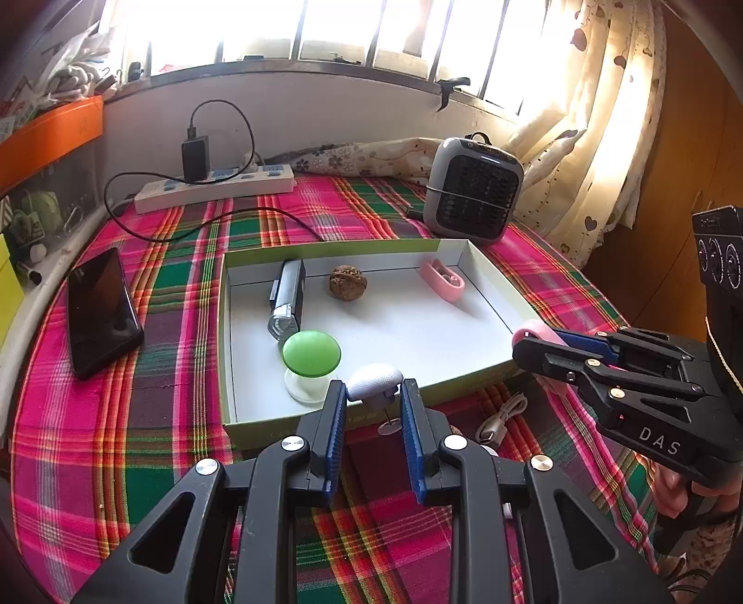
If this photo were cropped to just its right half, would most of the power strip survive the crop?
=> no
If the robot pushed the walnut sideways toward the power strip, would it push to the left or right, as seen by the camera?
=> left
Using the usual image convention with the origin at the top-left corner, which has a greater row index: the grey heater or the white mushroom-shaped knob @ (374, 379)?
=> the white mushroom-shaped knob
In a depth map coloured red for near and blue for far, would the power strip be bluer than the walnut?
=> yes
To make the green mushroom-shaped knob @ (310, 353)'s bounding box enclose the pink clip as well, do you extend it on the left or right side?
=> right
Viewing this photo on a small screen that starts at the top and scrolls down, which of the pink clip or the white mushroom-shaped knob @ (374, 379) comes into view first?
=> the pink clip
